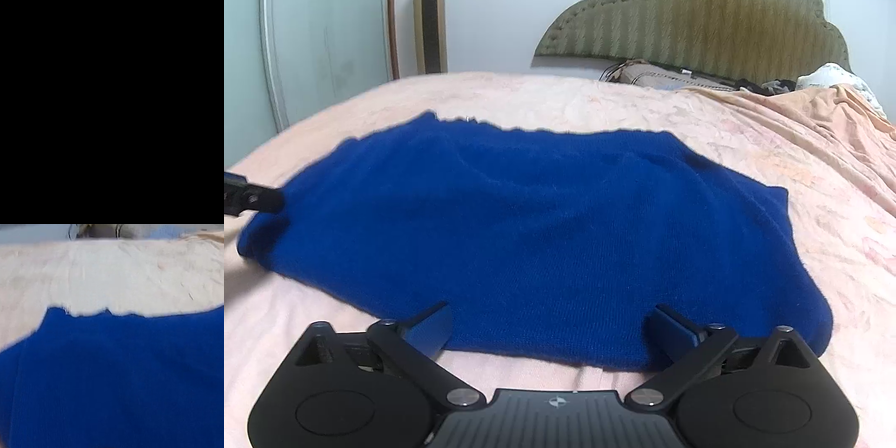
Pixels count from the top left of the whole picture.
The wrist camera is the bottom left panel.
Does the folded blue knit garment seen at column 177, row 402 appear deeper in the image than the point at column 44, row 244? no
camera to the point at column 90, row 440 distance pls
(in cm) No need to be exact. 19
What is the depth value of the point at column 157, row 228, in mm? 974
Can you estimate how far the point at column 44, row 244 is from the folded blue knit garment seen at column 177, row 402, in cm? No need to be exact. 52
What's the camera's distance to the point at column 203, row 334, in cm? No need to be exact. 33
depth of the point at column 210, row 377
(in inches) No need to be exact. 10
